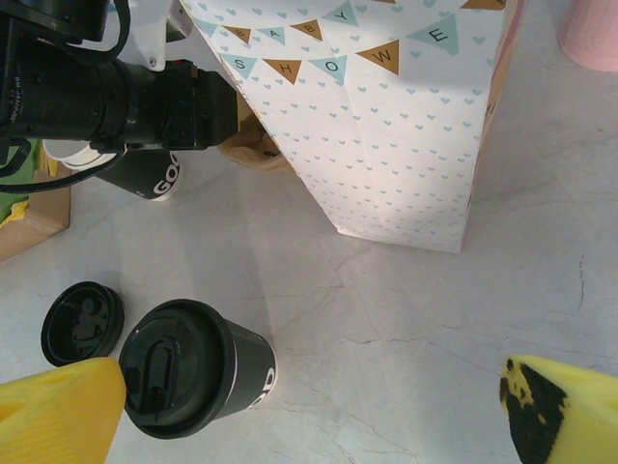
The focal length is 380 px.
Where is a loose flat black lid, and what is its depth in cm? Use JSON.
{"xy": [82, 322], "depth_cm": 41.8}
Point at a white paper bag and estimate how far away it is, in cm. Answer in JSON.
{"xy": [386, 127], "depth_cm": 17.7}
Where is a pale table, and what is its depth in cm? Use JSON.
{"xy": [386, 320], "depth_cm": 32.2}
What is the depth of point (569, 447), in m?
0.070
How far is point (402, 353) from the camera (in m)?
0.309
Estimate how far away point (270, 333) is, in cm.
35.4
